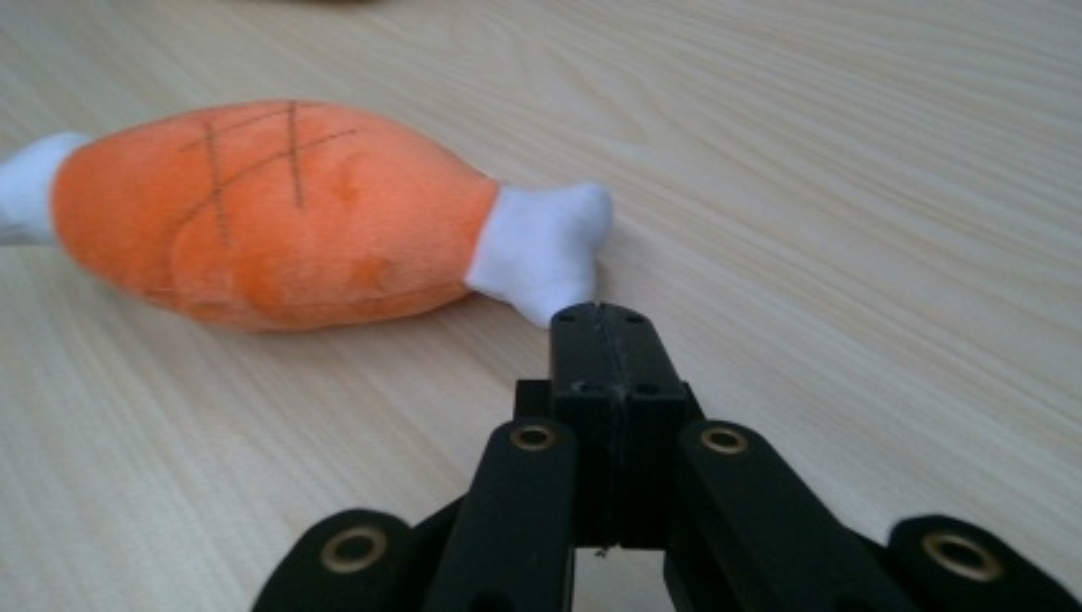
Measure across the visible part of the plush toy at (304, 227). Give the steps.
Actual size ≈ 6.5 cm
Edges: (304, 103), (304, 327)
Apparent size = 327 − 103 = 224 px
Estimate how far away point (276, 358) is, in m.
0.170
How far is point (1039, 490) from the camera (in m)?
0.139
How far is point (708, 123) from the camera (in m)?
0.212
